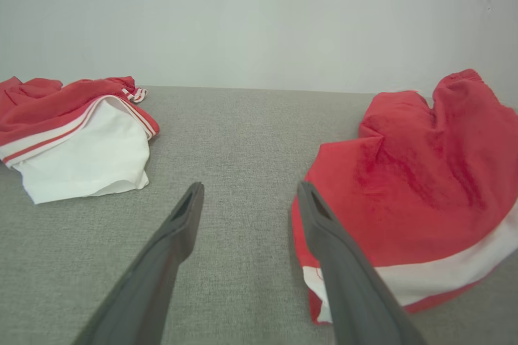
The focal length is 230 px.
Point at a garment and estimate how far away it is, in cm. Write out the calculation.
Pixel: (424, 182)
Endpoints: (375, 97), (500, 262)
Span in pixels = sqrt((500 - 375)^2 + (262 - 97)^2) = 207 px
Physical span ≈ 20.6 cm
Depth = focal length * physical span / span in pixels = 230 * 20.6 / 207 = 22.9 cm
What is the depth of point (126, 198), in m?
0.201
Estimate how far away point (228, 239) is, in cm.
17.8
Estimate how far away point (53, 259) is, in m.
0.161
